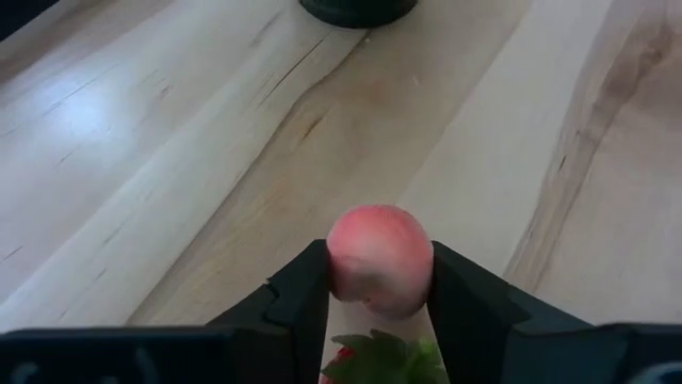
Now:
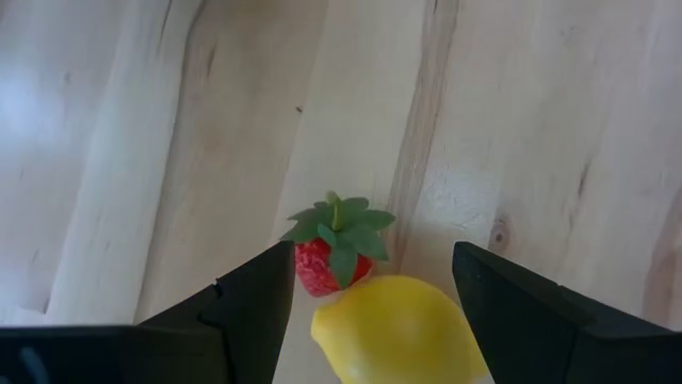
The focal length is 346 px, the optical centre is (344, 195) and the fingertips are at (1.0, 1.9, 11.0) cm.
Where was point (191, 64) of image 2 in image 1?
[289, 125]
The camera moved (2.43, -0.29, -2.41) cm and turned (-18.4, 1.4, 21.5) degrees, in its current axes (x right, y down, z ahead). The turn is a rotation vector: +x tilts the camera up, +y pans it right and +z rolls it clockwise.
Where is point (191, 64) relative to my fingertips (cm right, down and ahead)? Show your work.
Same point in image 1: (289, 125)
Lens distortion: small
Corrected for the turn = (289, 125) rotated by (18.4, -1.4, -21.5) degrees = (227, 30)
Shift in x = 227 - 191 = 36 px
Pixels from centre = 227 - 344 = -117 px
Depth = (focal length * move right - pixels from centre * move ahead) / shift = (346 * 2.43 - (-117) * (-2.41)) / 36 = (840.78 - 281.97) / 36 = 558.81 / 36 = 15.5 cm
Right of the camera = (x - centre x) * depth / focal length = (191 - 344) * 15.5 / 346 = -6.9 cm
Down from the camera = (y - centre y) * depth / focal length = (64 - 195) * 15.5 / 346 = -5.9 cm
Offset = (right, down, depth) - fingertips = (-6.9, -5.9, 15.5) - (1.0, 1.9, 11.0) = (-7.9, -7.8, 4.5) cm
Between the fingers? no
